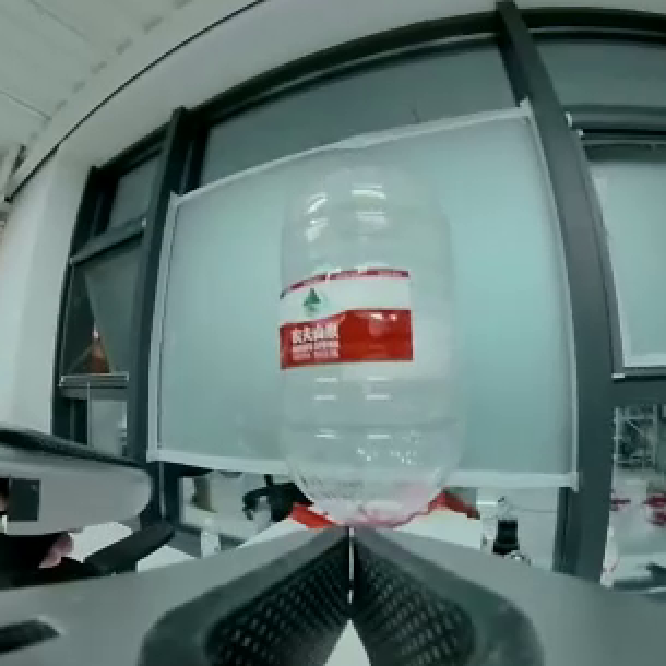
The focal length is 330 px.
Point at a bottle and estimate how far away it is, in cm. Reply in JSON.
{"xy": [370, 385], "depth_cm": 33.3}
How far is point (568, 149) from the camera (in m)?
0.775
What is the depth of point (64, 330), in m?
1.576
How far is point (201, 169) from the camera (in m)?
1.463
